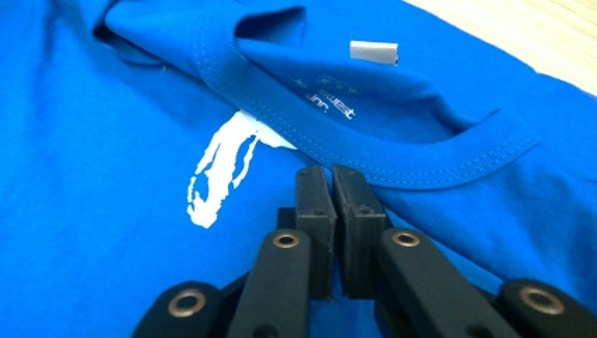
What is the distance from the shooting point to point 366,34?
136 millimetres

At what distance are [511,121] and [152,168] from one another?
12.3 centimetres

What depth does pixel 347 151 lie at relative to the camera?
0.096 m

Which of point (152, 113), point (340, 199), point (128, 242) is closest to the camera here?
point (340, 199)

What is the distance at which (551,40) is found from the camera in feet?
0.513

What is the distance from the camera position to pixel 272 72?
93 millimetres

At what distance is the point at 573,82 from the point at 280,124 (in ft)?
0.489

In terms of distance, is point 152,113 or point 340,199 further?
point 152,113

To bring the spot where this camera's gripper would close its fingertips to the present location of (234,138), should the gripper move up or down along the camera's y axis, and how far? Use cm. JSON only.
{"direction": "up", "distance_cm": 1.9}

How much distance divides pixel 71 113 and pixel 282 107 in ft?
0.302

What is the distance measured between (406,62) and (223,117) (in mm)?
78

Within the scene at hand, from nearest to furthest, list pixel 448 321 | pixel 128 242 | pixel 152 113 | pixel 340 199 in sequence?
pixel 448 321 → pixel 340 199 → pixel 128 242 → pixel 152 113

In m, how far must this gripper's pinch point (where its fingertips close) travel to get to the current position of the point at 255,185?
0.025

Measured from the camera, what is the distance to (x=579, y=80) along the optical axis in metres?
0.147

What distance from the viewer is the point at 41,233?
10.6 centimetres

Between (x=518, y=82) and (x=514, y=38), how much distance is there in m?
0.051

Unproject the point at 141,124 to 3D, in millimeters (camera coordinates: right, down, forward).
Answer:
(-63, -18, 124)

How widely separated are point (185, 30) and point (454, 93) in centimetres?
9.6

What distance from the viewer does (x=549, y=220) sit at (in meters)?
0.084

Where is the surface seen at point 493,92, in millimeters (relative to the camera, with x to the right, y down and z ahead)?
(75, -29, 117)

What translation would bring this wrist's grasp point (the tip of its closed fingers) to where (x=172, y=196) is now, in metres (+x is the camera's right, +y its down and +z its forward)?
(-0.055, 0.004, 0.000)

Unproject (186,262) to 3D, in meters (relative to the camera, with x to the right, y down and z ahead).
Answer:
(-0.038, 0.032, 0.104)

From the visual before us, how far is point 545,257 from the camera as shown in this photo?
83 mm

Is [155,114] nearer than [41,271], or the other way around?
[41,271]

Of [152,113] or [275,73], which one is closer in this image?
[275,73]

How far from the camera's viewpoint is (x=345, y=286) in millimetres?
78

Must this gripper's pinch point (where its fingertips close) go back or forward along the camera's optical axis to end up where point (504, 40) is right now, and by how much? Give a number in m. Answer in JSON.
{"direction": "forward", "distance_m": 0.042}
